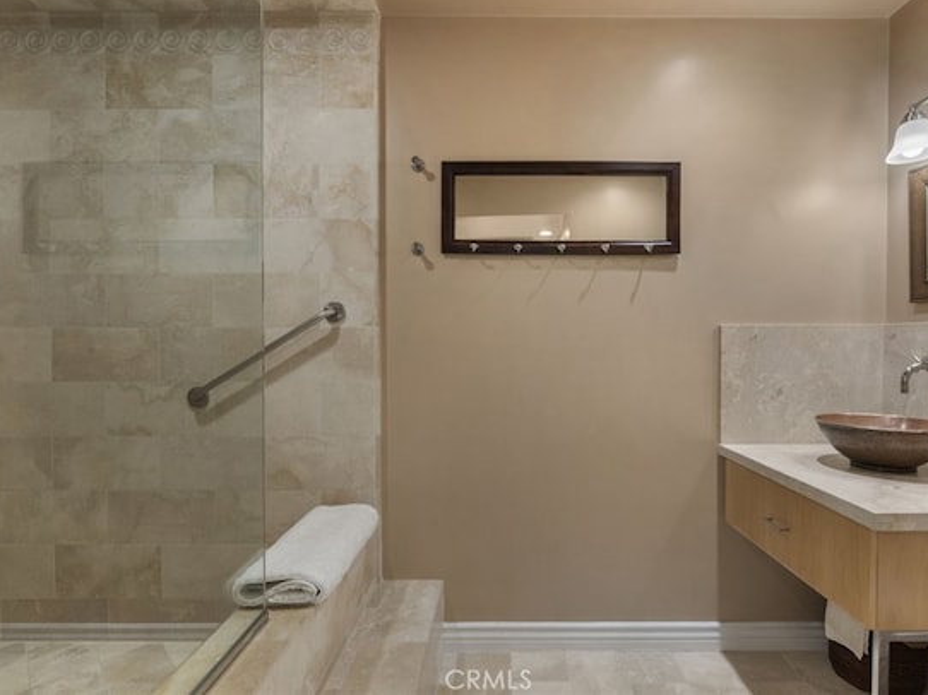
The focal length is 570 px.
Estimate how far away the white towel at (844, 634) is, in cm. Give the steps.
Edges: (824, 616), (869, 647)
Actual size ~ 18.5 cm
Size in pixels = sqrt((869 - 824)**2 + (647 - 616)**2) = 55 px
Distance = focal length * actual size / size in pixels = 570 * 18.5 / 55 = 191.7 cm
